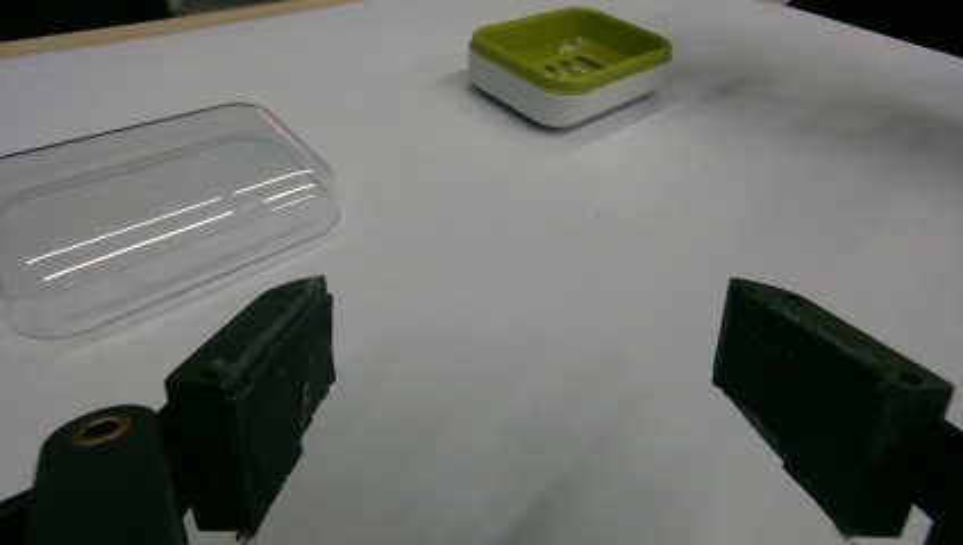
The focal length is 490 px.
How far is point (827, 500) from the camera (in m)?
0.07
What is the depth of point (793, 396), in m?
0.08
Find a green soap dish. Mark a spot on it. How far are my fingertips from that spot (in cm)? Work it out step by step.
Where the fingertips would meet: pixel (523, 305), depth ≈ 11.4 cm
Green soap dish: pixel (566, 62), depth ≈ 37.7 cm
Ahead = object depth - fingertip depth = 37.7 - 11.4 = 26.3 cm
Right of the fingertips ≈ 5.5 cm
Down from the fingertips ≈ -16.9 cm
Total distance = sqrt(ahead^2 + right^2 + down^2) = sqrt(26.3^2 + 5.5^2 + (-16.9)^2) = 31.7 cm
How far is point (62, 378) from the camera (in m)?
0.17
